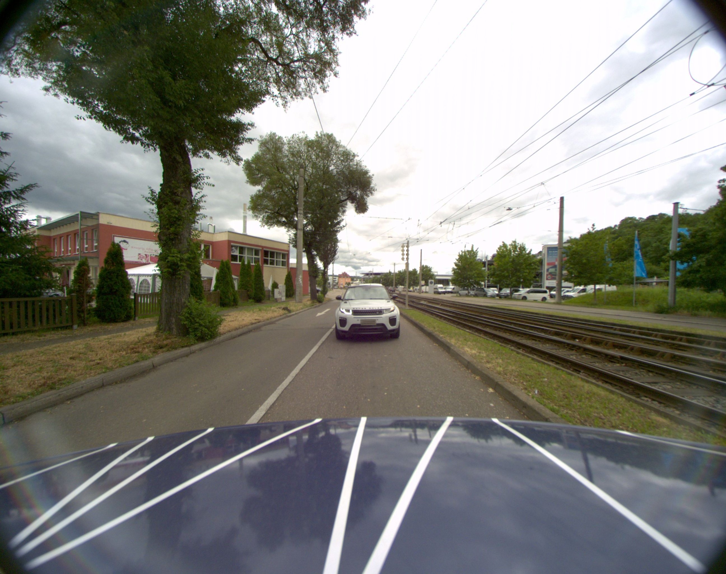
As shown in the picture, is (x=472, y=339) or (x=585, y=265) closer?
(x=472, y=339)

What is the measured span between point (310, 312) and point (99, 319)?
10378 mm

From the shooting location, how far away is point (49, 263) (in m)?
8.03

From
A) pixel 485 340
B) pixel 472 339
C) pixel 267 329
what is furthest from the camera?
pixel 267 329

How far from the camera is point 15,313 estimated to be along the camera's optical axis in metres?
8.00

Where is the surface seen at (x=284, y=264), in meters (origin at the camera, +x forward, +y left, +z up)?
(33.80, 10.53, 3.36)

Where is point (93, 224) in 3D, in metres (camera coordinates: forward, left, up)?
(20.21, 21.46, 5.19)

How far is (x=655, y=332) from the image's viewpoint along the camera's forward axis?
9.69 m

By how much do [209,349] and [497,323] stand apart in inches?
466

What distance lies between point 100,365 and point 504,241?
41886mm

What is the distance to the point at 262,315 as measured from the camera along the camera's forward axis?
13015 millimetres

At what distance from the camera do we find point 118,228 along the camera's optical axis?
20.6m

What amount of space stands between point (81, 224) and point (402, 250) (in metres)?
27.1

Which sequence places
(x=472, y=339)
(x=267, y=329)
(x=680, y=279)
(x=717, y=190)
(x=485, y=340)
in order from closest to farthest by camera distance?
(x=472, y=339)
(x=485, y=340)
(x=267, y=329)
(x=717, y=190)
(x=680, y=279)

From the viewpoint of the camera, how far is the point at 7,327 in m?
6.79

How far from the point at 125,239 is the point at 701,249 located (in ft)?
135

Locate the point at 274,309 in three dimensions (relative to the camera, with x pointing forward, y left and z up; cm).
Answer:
(1561, 549, -117)

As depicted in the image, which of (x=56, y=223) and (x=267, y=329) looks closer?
(x=267, y=329)

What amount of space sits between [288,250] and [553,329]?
96.9ft

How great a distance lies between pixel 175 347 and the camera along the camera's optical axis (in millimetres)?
6158

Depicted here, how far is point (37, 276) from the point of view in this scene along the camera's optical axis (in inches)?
310

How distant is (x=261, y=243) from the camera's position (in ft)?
97.4

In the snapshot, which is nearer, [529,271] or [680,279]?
[680,279]
